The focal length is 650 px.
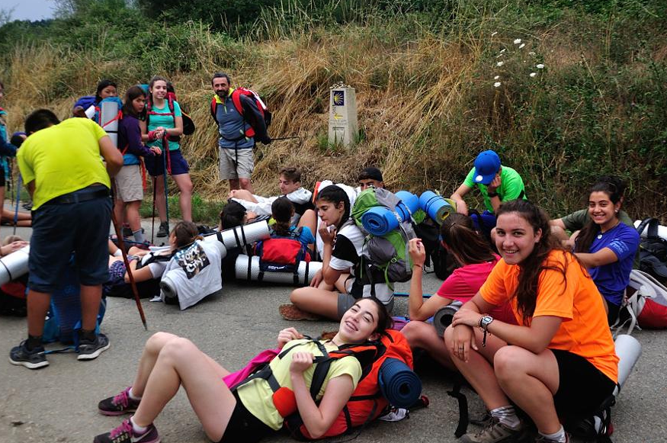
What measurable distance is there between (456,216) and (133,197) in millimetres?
4354

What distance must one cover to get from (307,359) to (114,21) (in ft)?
63.2

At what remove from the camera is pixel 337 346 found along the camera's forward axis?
3.39 m

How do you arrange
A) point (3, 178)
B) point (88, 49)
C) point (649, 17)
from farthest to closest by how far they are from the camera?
point (88, 49) > point (649, 17) > point (3, 178)

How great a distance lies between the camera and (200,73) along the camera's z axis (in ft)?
47.6

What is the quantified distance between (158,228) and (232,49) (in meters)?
7.18

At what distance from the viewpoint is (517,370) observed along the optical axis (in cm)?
301

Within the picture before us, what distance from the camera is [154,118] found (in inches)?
312

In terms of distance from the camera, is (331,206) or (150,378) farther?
(331,206)

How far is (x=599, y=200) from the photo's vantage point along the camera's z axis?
4.45m

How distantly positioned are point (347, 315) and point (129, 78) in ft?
46.6

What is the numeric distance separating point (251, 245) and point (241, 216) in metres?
0.41

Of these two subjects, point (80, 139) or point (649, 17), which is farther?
point (649, 17)

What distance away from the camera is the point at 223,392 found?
10.6 ft

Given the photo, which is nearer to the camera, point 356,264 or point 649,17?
point 356,264

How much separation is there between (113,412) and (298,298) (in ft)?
5.94

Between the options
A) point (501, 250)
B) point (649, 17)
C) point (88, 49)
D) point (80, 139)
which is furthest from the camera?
point (88, 49)

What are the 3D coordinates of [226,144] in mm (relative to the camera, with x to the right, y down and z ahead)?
(-1392, -1004, 8463)

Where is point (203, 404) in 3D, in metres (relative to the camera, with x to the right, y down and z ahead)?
(-0.64, 0.90, 3.22)

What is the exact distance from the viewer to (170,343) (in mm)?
3249

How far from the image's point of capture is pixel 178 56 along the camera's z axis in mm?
15647

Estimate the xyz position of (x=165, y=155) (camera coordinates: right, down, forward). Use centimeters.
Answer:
(-200, -78, 773)

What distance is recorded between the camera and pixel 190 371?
10.5ft
